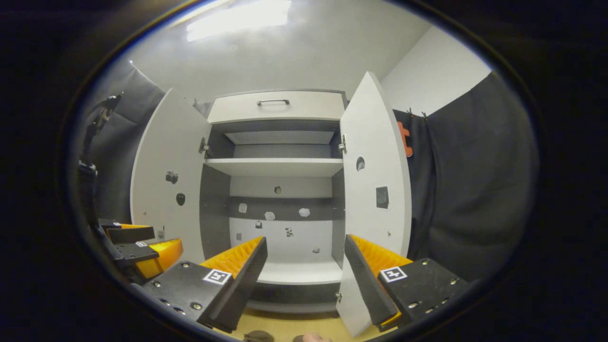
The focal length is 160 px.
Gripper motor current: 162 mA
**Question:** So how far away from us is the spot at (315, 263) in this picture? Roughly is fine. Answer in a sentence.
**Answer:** I'd say 0.54 meters.

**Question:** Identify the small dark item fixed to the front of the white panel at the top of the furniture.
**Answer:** It is a drawer handle.

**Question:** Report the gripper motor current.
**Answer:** 162 mA

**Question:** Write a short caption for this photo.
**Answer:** Robot gripper facing an open white cabinet

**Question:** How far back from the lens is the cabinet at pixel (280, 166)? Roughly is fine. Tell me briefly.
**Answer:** Roughly 0.53 meters.

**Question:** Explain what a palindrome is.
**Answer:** A palindrome is a word or phrase that reads the same forwards and backwards.

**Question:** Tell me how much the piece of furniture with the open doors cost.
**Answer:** Can't tell from the photo.

